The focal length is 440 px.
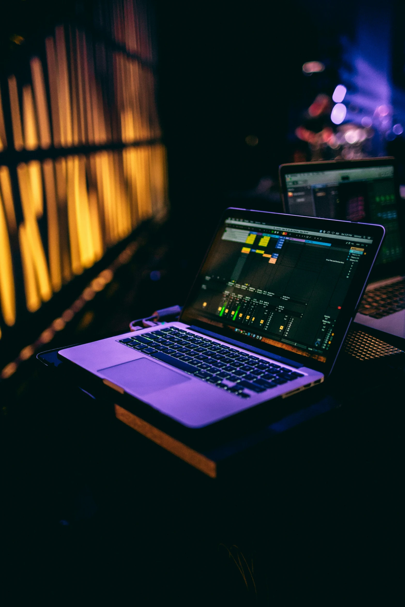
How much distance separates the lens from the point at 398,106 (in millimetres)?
6105

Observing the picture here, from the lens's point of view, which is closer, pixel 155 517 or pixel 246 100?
pixel 155 517

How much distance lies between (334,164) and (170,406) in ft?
2.83

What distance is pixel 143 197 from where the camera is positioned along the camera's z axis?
5543 mm

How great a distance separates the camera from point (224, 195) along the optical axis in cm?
500

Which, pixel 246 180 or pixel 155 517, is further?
pixel 246 180

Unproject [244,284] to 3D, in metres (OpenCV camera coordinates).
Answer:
(0.09, -0.04, 0.91)

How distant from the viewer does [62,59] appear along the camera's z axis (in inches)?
117

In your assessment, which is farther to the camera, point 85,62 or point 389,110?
point 389,110

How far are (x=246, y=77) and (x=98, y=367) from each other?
572 cm

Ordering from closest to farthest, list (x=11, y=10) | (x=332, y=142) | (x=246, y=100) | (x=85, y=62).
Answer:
(x=11, y=10)
(x=85, y=62)
(x=332, y=142)
(x=246, y=100)

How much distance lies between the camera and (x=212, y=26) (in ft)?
18.0

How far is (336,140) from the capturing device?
472cm

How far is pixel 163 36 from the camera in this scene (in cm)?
575

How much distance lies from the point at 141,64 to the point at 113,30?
1.20 m

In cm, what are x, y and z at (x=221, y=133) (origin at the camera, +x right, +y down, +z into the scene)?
(25, -223, 570)

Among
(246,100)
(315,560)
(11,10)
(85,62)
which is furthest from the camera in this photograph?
(246,100)

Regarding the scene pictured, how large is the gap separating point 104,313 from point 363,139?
130 inches

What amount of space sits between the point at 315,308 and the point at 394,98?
6.50 meters

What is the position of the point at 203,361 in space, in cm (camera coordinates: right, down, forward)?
(0, 10, 77)

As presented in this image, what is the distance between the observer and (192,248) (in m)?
4.21

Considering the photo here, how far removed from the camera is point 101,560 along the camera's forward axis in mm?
1121

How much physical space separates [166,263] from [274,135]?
2.41 metres
